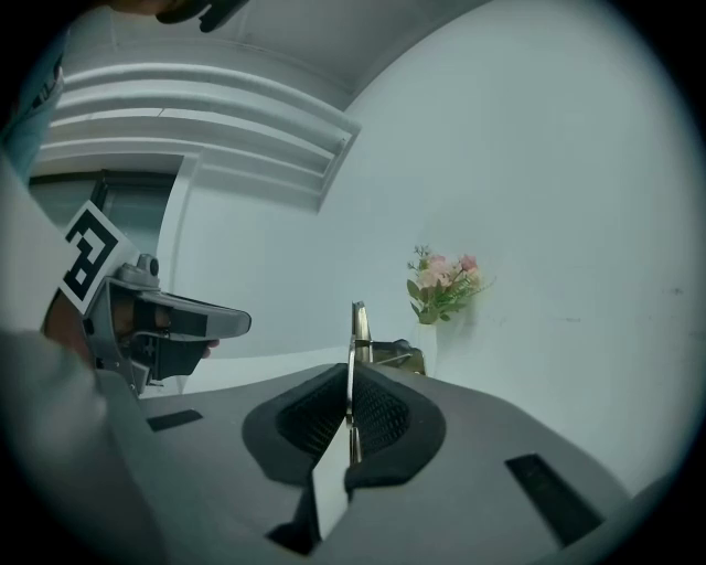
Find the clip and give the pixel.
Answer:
(359, 326)

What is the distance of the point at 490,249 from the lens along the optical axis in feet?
1.061

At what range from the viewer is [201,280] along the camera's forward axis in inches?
32.40

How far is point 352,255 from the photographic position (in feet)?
2.600

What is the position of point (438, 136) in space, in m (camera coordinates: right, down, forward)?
(0.293, -0.488, 0.423)

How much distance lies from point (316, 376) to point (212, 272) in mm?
1158

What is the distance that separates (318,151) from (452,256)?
1.291m

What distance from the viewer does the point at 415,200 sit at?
51.0 cm

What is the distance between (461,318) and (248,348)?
47.52 inches

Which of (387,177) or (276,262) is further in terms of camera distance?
(276,262)

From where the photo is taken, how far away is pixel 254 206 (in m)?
1.001

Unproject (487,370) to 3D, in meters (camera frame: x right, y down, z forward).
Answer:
(0.324, 0.216, 0.306)

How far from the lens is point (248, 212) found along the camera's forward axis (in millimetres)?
982

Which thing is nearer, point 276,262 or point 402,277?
point 402,277

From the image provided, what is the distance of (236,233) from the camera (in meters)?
0.944

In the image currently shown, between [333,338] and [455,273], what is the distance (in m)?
0.729

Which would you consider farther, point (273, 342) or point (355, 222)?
point (273, 342)

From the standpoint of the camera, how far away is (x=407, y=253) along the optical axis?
1.732 feet
